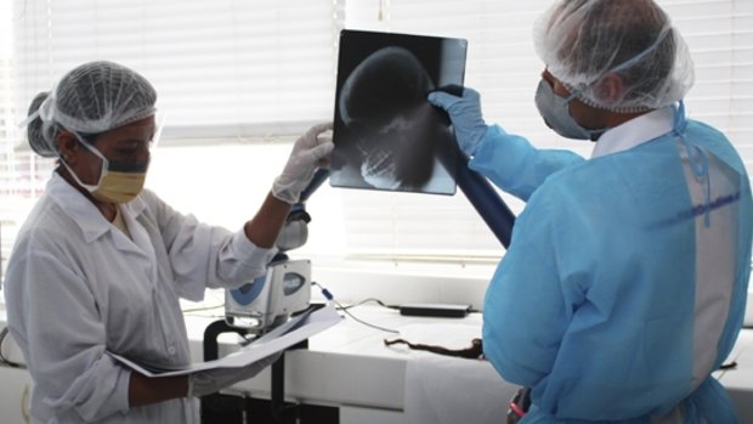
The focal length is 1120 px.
<question>i need the depth for the black tube at x=486, y=202
Use metres.</question>
<answer>1.90 metres.</answer>
<question>i need the depth for the white paper at x=255, y=346
Use metres.</question>
<answer>1.80 metres.</answer>
<question>i need the depth for the x-ray film
Use metres.</question>
<answer>1.91 metres.</answer>
<question>i need the depth for the power cord at x=347, y=307
Use metres.</question>
<answer>2.57 metres.</answer>
<question>i need the depth for the white latex glove at x=225, y=377
Use metres.</question>
<answer>1.78 metres.</answer>
